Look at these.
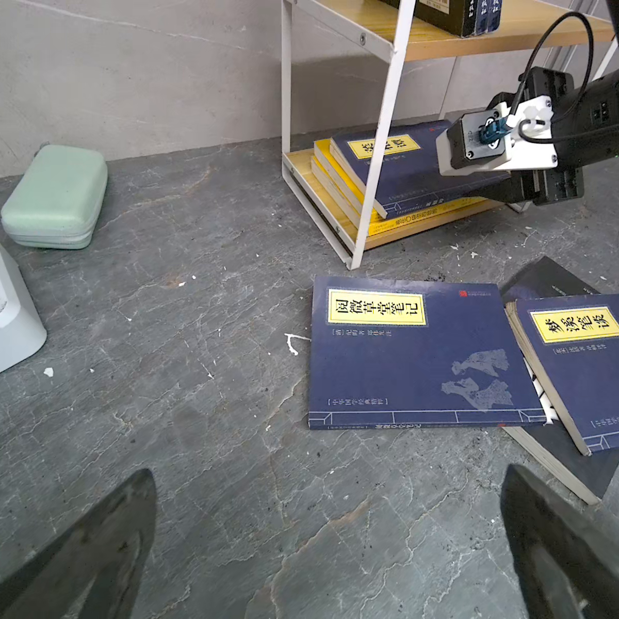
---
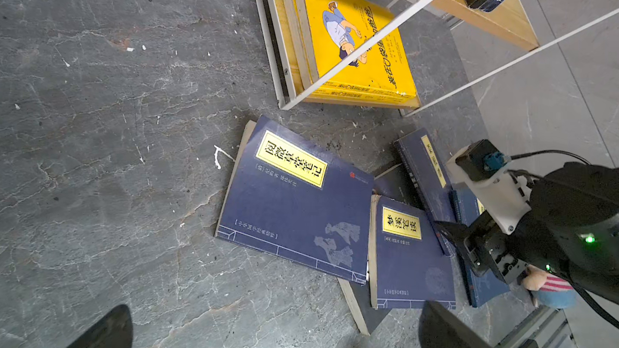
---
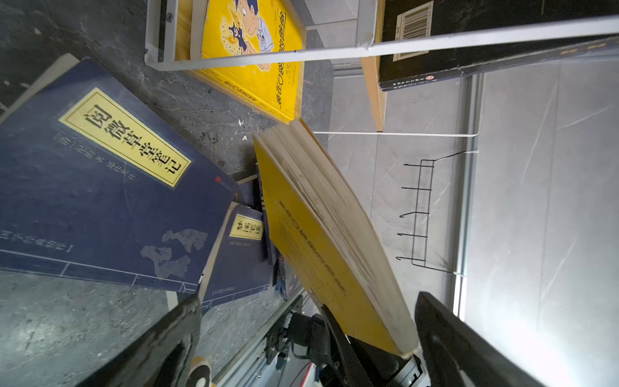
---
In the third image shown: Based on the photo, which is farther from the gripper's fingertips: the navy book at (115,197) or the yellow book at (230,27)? The yellow book
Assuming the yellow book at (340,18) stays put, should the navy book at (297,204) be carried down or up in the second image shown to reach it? Up
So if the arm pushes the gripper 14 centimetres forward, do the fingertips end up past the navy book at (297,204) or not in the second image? Nope
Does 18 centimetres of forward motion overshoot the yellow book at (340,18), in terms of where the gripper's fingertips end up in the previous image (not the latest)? Nope
